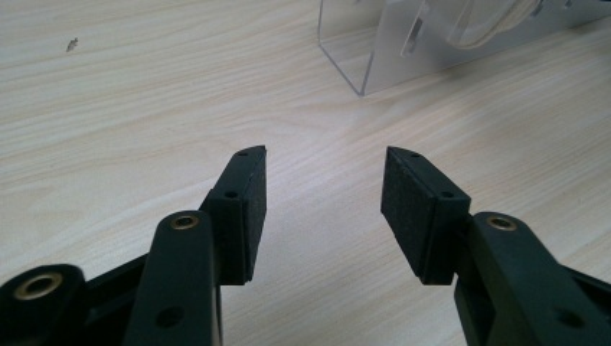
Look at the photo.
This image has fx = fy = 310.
Operator: Which sits closer to the camera, the surface at column 365, row 104 or the surface at column 502, row 45, in this frame? Reply in plain English.
Robot: Depth-wise, of the surface at column 365, row 104 and the surface at column 502, row 45, the nearer is the surface at column 365, row 104.
Operator: Compute the depth of the surface at column 183, row 237 in camera coordinates. Reply in plain English.
Robot: The camera's distance to the surface at column 183, row 237 comes out to 6.8 cm.
Operator: Is the surface at column 169, row 205 more distant from the camera than 11 cm?
Robot: Yes.
Operator: 20 cm — is the surface at column 224, row 316 closer than that to the camera?
Robot: Yes.
Operator: For the log: distance between the surface at column 169, row 205 and the surface at column 365, row 104? Reply in plain English.
Robot: The vector from the surface at column 169, row 205 to the surface at column 365, row 104 has a length of 13.9 cm.
Operator: How far is the surface at column 533, row 54 from where the picture was taken? Reply in plain English.
Robot: The estimated depth of the surface at column 533, row 54 from the camera is 25.8 cm.
Operator: Please determine how far apart the surface at column 224, row 316 and the surface at column 533, row 54 are. Reply in plain English.
Robot: Going straight from the surface at column 224, row 316 to the surface at column 533, row 54 covers 30.3 cm.
